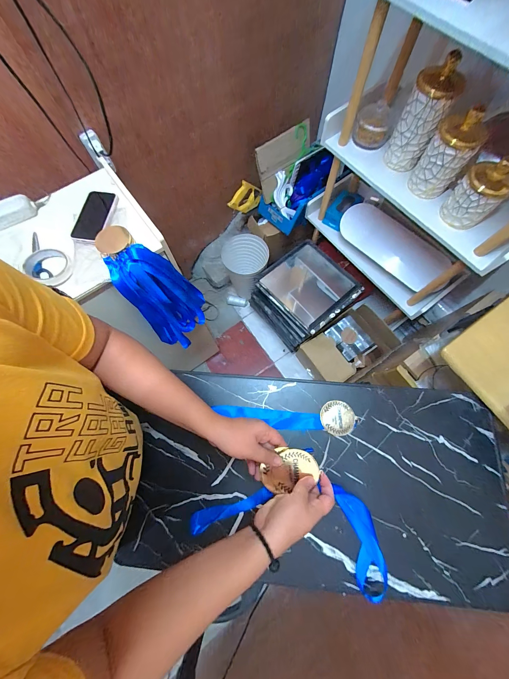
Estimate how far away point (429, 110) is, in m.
0.610
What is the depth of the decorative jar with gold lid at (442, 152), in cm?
63.3
